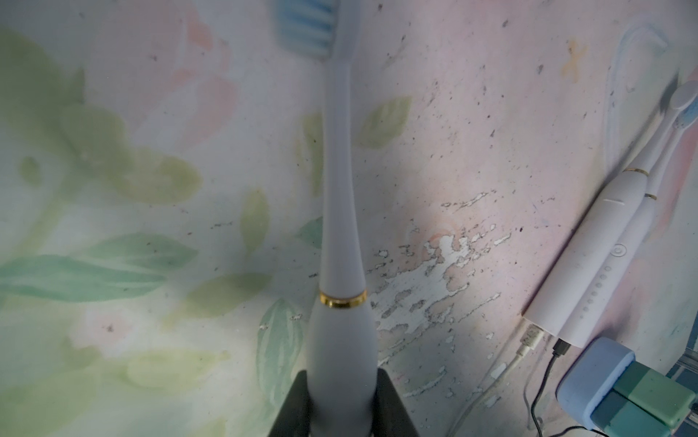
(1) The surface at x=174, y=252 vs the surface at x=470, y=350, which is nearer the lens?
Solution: the surface at x=174, y=252
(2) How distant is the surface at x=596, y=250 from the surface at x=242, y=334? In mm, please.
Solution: roughly 257 mm
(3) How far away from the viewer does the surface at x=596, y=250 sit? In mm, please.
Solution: roughly 189 mm
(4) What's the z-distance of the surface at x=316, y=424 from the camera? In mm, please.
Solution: roughly 79 mm
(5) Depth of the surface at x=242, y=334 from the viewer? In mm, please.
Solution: roughly 113 mm
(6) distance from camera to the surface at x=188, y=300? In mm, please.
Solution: roughly 100 mm
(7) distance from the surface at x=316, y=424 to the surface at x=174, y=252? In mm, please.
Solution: roughly 76 mm
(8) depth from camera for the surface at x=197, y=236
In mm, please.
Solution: roughly 94 mm
